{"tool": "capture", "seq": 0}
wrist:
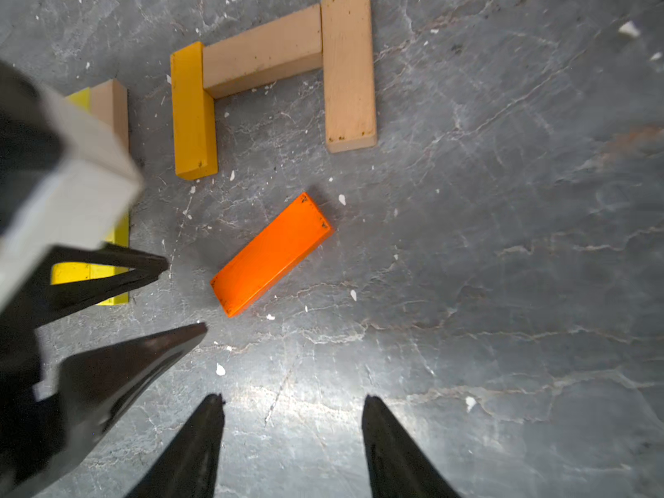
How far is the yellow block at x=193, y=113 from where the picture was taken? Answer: ~19.6 cm.
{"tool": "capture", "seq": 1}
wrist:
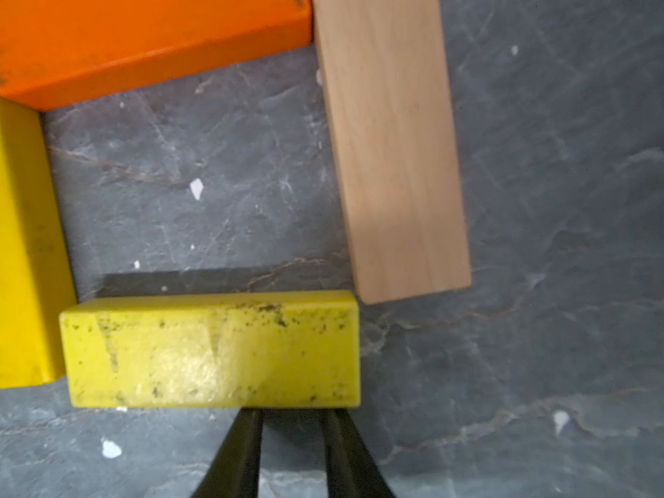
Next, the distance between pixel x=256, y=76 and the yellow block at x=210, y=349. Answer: ~7.7 cm.
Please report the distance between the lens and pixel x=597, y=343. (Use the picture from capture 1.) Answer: ~10.0 cm.
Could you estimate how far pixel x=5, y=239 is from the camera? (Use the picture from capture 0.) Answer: ~5.3 cm.
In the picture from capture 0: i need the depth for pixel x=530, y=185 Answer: ~16.2 cm.
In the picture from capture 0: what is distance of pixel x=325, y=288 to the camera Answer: ~18.3 cm.
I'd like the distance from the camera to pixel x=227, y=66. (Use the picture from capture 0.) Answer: ~19.1 cm.
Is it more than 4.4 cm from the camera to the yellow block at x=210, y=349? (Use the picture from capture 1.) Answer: Yes.
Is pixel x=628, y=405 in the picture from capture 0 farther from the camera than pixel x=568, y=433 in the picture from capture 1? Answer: Yes.
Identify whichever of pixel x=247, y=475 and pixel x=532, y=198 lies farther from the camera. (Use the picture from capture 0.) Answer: Pixel x=247, y=475.
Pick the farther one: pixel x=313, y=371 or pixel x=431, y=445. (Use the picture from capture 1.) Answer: Pixel x=431, y=445.
